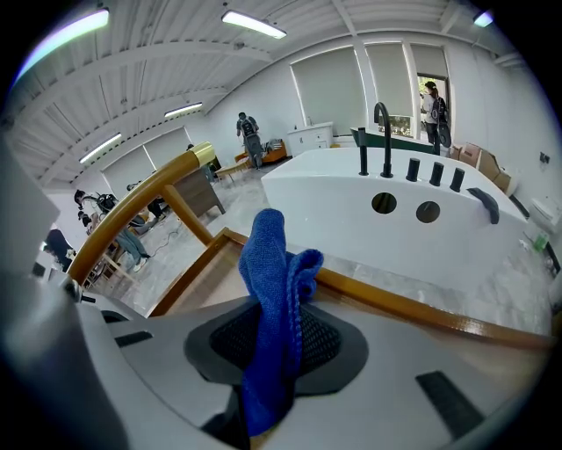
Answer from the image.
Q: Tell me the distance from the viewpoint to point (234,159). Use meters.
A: Point (234,159) sits about 4.2 m away.
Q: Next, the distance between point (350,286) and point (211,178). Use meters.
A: Roughly 4.6 m.
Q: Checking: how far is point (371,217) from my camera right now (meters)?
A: Approximately 0.6 m.
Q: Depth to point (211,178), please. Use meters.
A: Its depth is about 3.8 m.
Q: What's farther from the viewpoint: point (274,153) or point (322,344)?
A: Point (274,153), I'd say.
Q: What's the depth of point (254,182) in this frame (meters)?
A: I'd say 2.7 m.
